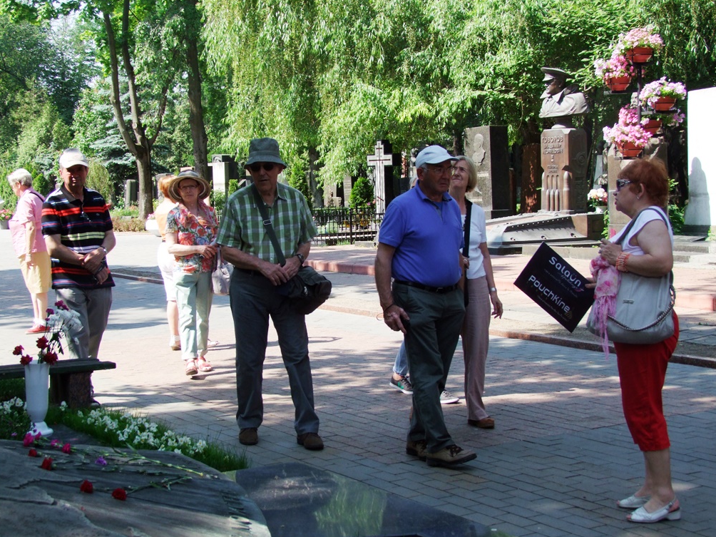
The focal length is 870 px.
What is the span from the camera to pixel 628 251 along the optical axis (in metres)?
4.33

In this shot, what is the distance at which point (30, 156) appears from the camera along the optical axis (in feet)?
201

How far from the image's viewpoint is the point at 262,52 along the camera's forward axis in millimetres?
26504

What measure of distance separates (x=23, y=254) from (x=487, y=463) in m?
7.51

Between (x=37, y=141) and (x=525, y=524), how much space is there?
62.6 meters

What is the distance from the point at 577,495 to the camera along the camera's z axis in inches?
182

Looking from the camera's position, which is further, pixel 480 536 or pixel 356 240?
pixel 356 240

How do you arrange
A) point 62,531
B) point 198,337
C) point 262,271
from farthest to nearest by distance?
point 198,337 > point 262,271 > point 62,531

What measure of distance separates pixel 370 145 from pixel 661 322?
2370 cm

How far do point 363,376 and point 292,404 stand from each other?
1194 millimetres

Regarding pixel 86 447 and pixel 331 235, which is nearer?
pixel 86 447

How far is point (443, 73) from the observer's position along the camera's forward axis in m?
26.9

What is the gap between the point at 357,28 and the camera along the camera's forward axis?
84.0 feet

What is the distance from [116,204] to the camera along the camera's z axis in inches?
2119

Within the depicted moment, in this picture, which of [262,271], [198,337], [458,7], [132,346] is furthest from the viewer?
[458,7]

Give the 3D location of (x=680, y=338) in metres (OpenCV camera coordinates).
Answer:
(3.38, 0.73, 9.11)

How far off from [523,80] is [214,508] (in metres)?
26.5

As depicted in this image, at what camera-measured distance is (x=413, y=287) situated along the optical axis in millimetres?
5134

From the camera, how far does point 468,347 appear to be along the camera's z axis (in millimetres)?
6130

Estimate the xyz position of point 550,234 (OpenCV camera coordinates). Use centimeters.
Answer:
(461, -80, 2083)

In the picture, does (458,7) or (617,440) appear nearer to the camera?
(617,440)

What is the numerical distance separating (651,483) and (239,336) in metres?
2.78

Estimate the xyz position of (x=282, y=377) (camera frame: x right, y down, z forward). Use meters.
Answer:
(-0.70, 1.00, 7.98)
